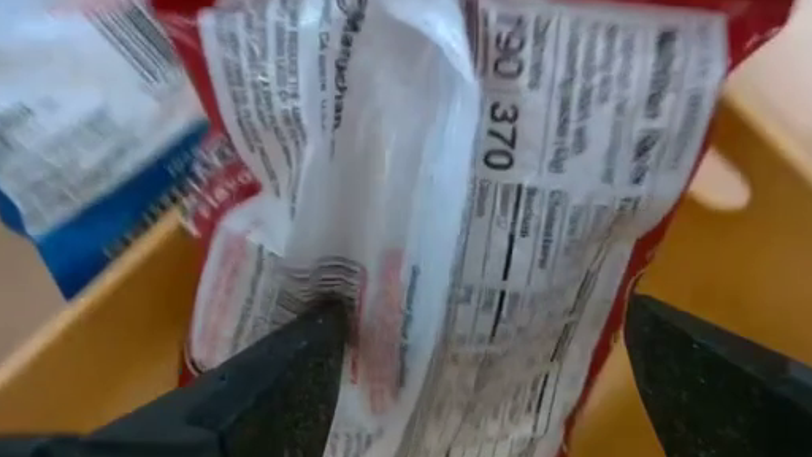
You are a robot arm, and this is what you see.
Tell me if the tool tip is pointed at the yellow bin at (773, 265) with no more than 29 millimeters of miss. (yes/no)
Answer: no
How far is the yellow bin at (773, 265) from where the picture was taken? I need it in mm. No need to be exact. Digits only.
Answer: 113
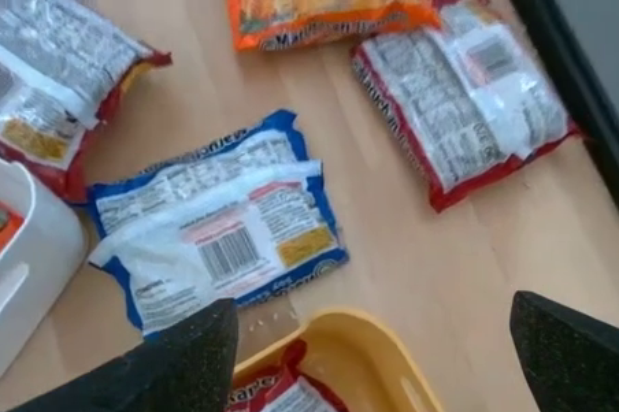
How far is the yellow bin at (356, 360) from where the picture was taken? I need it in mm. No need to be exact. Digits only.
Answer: 266
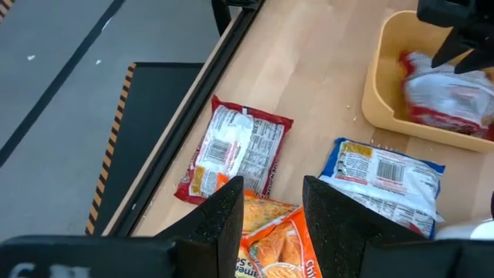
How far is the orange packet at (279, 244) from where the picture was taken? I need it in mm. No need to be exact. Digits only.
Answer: 249
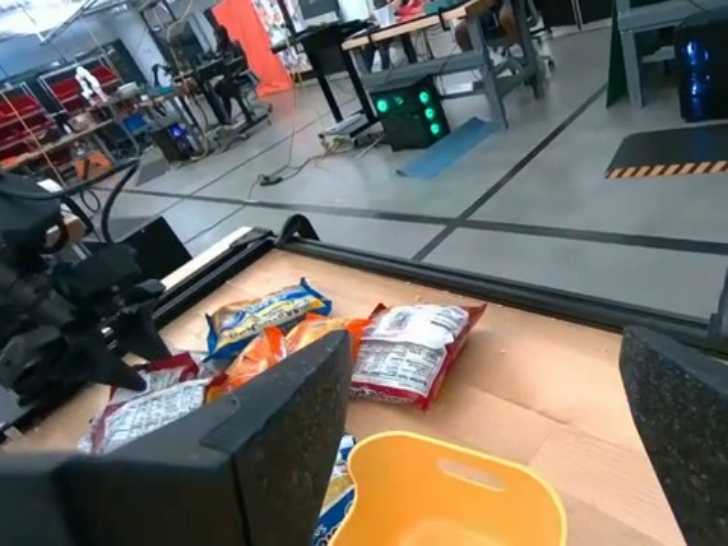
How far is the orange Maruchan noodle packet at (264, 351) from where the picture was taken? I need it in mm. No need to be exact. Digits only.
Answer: 440
